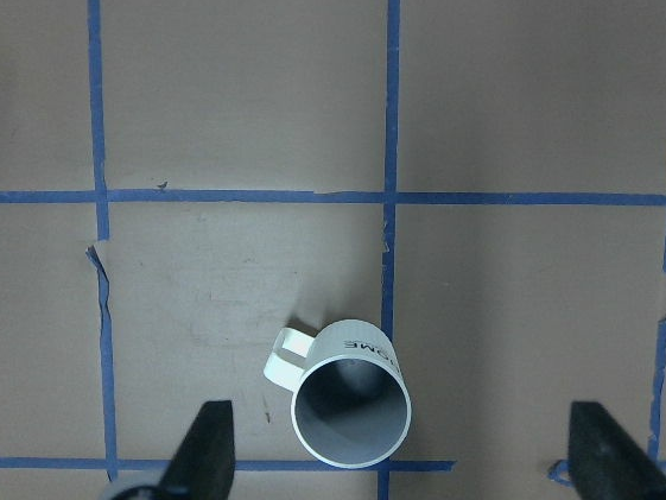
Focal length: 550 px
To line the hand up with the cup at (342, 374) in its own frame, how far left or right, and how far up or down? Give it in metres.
The gripper should go 0.023 m left and 0.110 m down.
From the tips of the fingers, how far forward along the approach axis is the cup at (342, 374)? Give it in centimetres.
That'd be 30.1 cm.
